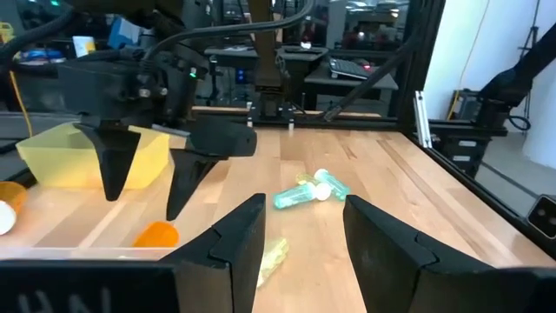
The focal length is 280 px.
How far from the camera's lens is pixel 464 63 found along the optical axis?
343.6 cm

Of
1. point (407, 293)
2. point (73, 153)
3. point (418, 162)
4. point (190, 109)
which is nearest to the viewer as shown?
point (407, 293)

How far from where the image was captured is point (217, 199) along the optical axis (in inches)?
17.78

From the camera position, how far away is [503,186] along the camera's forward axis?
2777mm

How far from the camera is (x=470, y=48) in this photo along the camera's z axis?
3371 mm

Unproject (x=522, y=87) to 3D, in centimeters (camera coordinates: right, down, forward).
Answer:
(63.7, -18.8, 73.2)

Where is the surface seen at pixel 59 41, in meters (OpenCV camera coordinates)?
(-1.648, -0.877, 2.072)

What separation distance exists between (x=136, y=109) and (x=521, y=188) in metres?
3.572

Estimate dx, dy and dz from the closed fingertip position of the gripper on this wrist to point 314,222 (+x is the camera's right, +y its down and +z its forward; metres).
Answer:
(0.040, 0.073, 0.300)

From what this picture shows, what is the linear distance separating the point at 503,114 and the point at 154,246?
0.962 meters

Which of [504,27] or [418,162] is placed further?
[504,27]

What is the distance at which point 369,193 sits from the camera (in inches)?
19.40

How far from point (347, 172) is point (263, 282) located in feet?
1.049

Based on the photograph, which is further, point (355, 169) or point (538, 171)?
point (538, 171)

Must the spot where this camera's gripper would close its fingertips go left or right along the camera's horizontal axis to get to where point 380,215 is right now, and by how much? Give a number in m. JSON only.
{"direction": "right", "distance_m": 0.020}

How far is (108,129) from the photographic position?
27.1cm

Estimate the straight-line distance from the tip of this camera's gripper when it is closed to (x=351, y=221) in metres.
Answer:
0.020

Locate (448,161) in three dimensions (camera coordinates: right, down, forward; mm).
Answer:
(384, 5, 638)

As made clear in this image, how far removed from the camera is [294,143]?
0.696 metres

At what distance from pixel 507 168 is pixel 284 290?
386.8 cm

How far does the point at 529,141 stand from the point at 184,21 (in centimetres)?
447.0

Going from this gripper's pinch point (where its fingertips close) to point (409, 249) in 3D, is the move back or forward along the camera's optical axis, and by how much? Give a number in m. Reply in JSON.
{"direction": "back", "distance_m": 0.045}

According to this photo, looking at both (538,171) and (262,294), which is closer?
(262,294)

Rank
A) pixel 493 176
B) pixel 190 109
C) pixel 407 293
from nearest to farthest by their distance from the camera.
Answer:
1. pixel 407 293
2. pixel 190 109
3. pixel 493 176

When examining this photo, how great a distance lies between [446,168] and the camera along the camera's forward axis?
0.611 metres

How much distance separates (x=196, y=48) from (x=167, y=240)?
7.76 inches

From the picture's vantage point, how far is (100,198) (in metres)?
0.434
